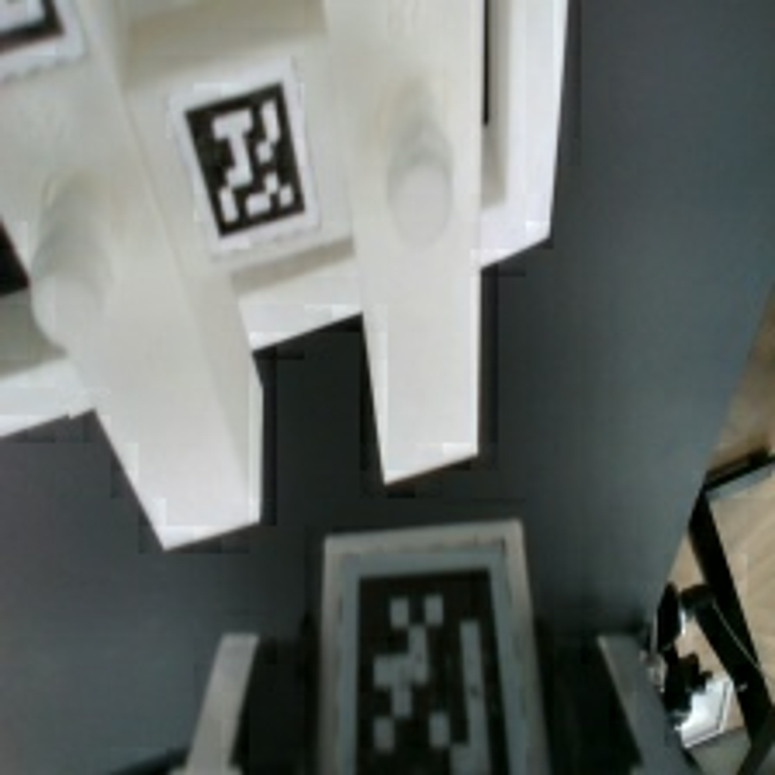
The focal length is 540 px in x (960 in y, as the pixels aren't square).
Along the viewing direction, how far away is the black-and-white tag at (243, 143)? I need it in inches.
Answer: 4.6
Would the black-and-white tag at (243, 143) make it through a 2 in-wide passage?
Answer: Yes.
